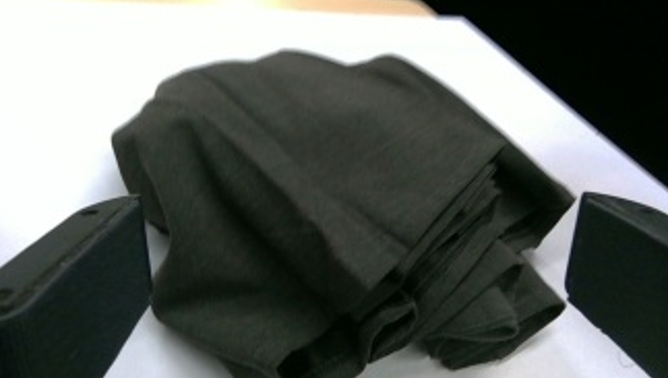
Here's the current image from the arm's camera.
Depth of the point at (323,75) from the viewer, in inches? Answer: 11.1in
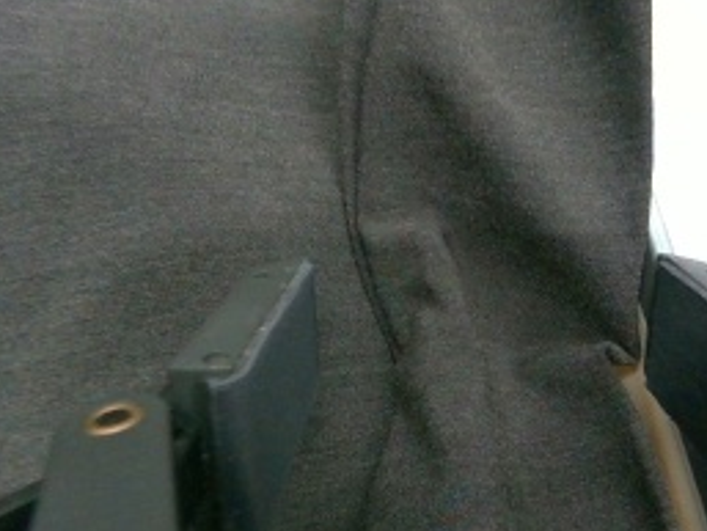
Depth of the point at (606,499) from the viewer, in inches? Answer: 3.7in
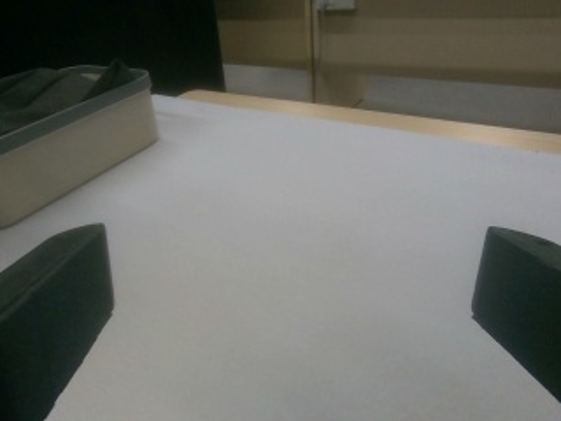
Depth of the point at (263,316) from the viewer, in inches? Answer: 10.4in
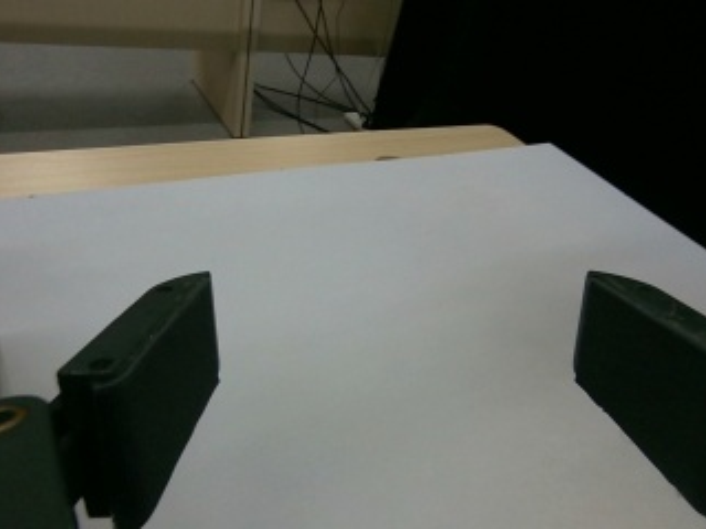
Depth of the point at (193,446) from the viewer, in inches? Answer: 9.5in
